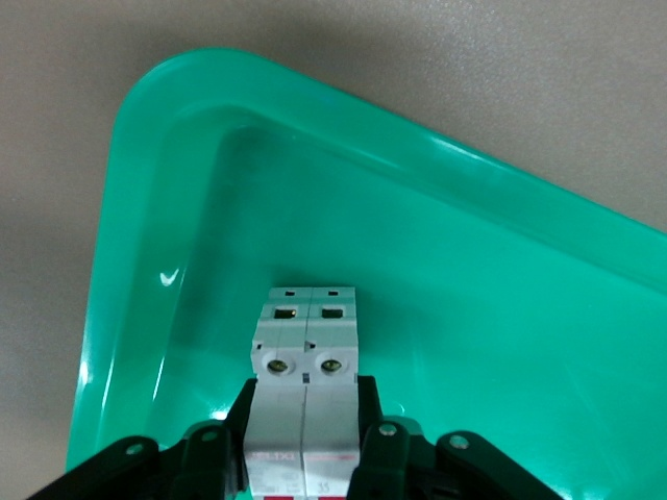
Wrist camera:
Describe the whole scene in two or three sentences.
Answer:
A white two-part modular device that looks like a circuit breaker sits between two black gripper fingers at the bottom of the view. Behind it is a shiny green plastic tray with rounded corners, resting on a plain grey-brown surface.
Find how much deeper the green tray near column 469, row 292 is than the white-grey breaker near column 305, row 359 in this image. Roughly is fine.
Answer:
34 mm
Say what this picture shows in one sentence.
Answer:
A black gripper has its fingers on either side of a white, breaker-like electrical module over a green plastic tray.
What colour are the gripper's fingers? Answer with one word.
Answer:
Black
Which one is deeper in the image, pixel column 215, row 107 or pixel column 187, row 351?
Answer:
pixel column 187, row 351
